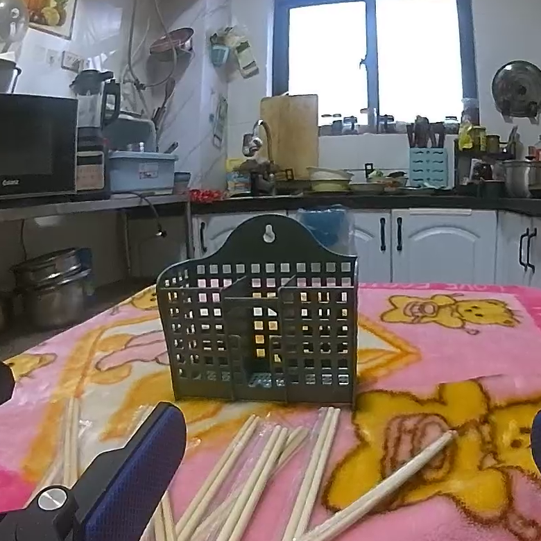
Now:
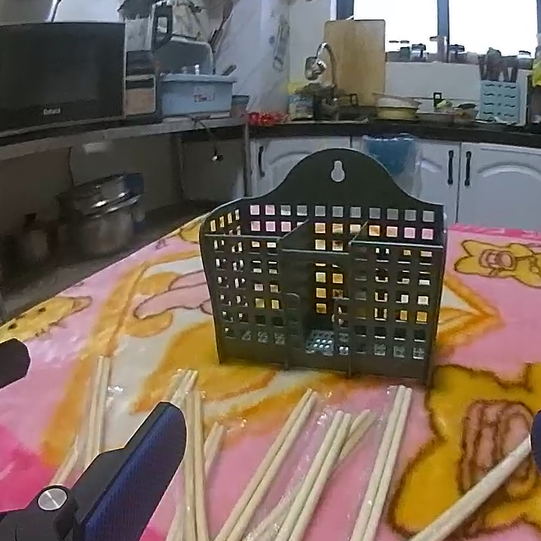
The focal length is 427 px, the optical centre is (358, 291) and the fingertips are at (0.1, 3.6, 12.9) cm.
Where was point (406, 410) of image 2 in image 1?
[334, 424]
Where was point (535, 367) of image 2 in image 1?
[448, 385]
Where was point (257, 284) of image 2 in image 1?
[205, 328]
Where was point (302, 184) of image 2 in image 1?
[239, 246]
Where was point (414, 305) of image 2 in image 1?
[336, 338]
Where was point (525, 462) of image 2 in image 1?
[439, 454]
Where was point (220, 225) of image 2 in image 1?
[172, 282]
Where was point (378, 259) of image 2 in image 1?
[303, 302]
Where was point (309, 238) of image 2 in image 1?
[247, 290]
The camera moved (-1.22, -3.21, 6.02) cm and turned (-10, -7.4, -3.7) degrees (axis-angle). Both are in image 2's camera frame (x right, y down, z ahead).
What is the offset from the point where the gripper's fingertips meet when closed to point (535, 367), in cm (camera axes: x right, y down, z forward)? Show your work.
Same point in image 1: (448, 385)
Lens distortion: large, but it mostly cancels out here
Corrected for the turn = (448, 385) rotated by (10, 7.4, 3.7) degrees = (501, 318)
Disparity in y = 318 - 367 = -49 px
Pixels from centre = 318 - 291 = 27 px
Depth = (focal length · move down - pixels from centre · move ahead) / disparity = (427 · (-3.21) - 27 · 6.02) / (-49) = (-1370.67 - 162.54) / (-49) = -1533.21 / (-49) = 31.3 cm
Right of the camera ≈ 14.0 cm
Down from the camera ≈ 5.9 cm
Offset = (right, down, depth) - fingertips = (14.0, 5.9, 31.3) - (0.1, 3.6, 12.9) = (13.9, 2.3, 18.4) cm
Between the fingers? no
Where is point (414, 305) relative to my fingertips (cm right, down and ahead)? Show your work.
Same point in image 1: (336, 338)
Lens distortion: small
Corrected for the turn = (336, 338) rotated by (10, 7.4, 3.7) degrees = (391, 263)
Disparity in y = 263 - 305 = -42 px
Pixels from centre = 263 - 291 = -28 px
Depth = (focal length · move down - pixels from centre · move ahead) / disparity = (427 · (-3.21) - (-28) · 6.02) / (-42) = (-1370.67 - (-168.56)) / (-42) = -1202.11 / (-42) = 28.6 cm
Right of the camera = (x - centre x) · depth / focal length = (414 - 358) · 28.6 / 427 = 3.8 cm
Down from the camera = (y - centre y) · depth / focal length = (305 - 291) · 28.6 / 427 = 0.9 cm
Offset = (right, down, depth) - fingertips = (3.8, 0.9, 28.6) - (0.1, 3.6, 12.9) = (3.7, -2.7, 15.7) cm
Between the fingers? no
